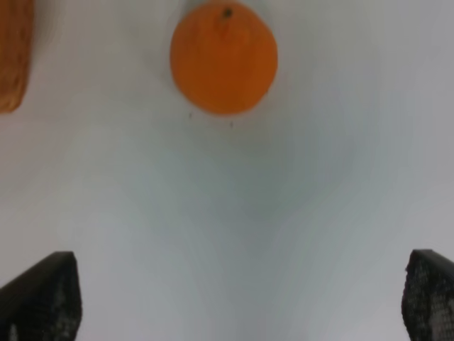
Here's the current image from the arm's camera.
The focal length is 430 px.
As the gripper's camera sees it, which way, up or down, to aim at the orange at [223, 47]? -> Go up.
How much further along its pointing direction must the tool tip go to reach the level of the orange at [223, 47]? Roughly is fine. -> 215 millimetres from the fingertips.
